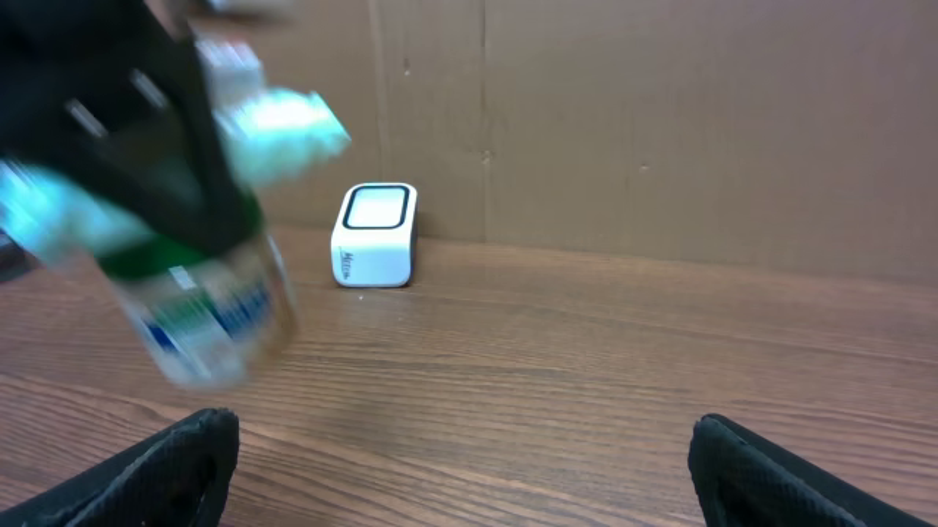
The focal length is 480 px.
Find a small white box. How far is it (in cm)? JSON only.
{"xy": [375, 224], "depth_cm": 54.2}
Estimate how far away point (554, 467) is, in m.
0.314
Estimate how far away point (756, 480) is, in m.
0.073
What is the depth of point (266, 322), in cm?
19.5
